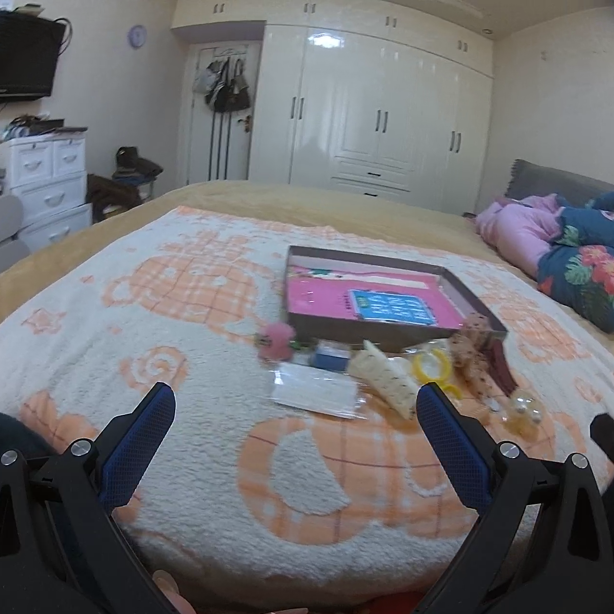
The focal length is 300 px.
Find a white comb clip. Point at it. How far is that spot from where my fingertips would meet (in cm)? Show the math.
Where the fingertips would meet: at (292, 382), depth ≈ 13.1 cm
White comb clip: at (369, 365), depth ≈ 24.0 cm
Ahead = object depth - fingertip depth = 24.0 - 13.1 = 10.9 cm
Right of the fingertips ≈ 6.5 cm
Down from the fingertips ≈ 1.5 cm
Distance = sqrt(ahead^2 + right^2 + down^2) = sqrt(10.9^2 + 6.5^2 + 1.5^2) = 12.8 cm
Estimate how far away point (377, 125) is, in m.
2.31
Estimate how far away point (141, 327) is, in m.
0.30
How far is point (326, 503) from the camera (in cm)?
16.5
